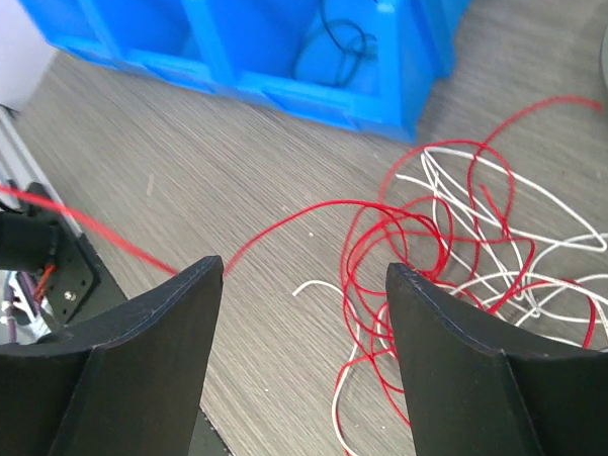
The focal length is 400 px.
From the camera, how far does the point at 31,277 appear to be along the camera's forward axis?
0.485 meters

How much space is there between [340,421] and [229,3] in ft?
0.986

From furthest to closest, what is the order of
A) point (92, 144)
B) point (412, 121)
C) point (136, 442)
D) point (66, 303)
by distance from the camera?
point (92, 144)
point (66, 303)
point (412, 121)
point (136, 442)

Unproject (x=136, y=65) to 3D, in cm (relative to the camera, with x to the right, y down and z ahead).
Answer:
(-16.0, -15.5, 37.5)

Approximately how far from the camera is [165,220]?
1.282ft

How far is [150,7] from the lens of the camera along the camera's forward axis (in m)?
0.381

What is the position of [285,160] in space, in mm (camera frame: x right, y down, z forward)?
(-15, -57, 335)

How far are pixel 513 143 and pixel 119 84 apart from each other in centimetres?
43.4

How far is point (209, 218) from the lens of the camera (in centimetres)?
36.4

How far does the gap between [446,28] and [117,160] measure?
36.4cm

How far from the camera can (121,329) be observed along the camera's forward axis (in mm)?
80

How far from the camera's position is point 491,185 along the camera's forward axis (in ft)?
0.834

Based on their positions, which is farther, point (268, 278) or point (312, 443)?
point (268, 278)

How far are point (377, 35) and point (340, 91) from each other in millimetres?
60

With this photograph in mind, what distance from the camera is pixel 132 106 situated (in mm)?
451

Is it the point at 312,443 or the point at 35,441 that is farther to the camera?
the point at 312,443

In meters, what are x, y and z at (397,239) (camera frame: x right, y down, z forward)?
(0.065, 0.008, 0.278)

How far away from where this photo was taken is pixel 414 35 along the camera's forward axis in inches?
8.73

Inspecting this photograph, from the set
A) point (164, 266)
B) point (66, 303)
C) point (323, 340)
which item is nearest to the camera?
point (323, 340)

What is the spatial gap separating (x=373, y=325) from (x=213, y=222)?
17.2 centimetres

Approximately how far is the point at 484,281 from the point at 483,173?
7.1cm

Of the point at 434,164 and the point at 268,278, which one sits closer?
the point at 434,164

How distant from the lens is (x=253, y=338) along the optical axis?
0.319m
